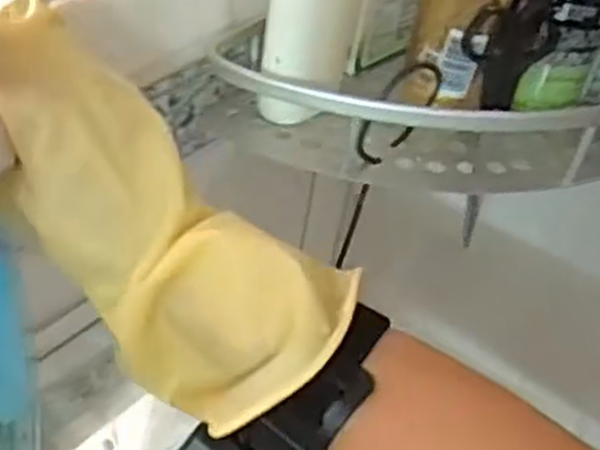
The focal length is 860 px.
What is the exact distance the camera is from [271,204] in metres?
0.707

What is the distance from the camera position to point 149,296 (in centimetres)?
32.7

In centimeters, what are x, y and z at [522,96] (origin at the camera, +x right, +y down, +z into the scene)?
(13.7, -7.9, 57.3)

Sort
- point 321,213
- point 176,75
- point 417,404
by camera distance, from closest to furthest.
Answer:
point 417,404 → point 176,75 → point 321,213

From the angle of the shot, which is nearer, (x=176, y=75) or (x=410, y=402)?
(x=410, y=402)

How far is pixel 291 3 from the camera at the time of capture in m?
0.487

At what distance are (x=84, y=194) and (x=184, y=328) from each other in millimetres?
67

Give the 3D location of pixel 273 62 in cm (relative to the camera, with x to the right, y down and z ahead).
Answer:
(-1.7, -9.2, 50.3)

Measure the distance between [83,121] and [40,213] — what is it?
0.134 feet

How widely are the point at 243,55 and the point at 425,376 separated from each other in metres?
0.282

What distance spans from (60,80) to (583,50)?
1.116ft

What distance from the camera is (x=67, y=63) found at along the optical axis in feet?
1.098

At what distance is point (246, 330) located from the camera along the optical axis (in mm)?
327

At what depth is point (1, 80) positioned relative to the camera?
1.053ft

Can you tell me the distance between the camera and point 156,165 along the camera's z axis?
1.137ft

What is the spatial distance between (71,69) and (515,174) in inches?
11.67

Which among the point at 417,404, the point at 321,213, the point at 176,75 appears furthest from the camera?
the point at 321,213

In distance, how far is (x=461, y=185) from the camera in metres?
0.547

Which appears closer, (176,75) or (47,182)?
(47,182)

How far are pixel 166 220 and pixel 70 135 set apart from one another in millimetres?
50

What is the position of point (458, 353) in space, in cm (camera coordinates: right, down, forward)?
(13.3, 11.1, 75.7)

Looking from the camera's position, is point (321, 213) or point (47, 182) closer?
point (47, 182)

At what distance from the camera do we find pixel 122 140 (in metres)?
0.347
